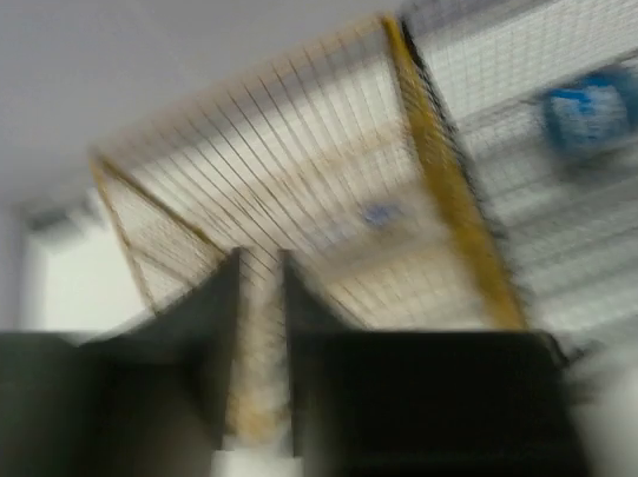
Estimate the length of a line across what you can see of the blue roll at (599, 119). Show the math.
Real size ≈ 6.2 cm
Opposite edges: (582, 76), (610, 144)
Apparent size = sqrt((610 - 582)^2 + (144 - 76)^2) = 74 px
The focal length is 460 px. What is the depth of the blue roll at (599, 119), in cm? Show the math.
Distance = focal length * real size / apparent size = 460 * 6.2 / 74 = 38.5 cm
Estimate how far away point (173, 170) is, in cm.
63.8
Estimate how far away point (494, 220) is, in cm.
46.2
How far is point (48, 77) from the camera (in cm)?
53.0
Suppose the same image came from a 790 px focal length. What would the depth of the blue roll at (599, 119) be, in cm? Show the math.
Distance = focal length * real size / apparent size = 790 * 6.2 / 74 = 66.2 cm
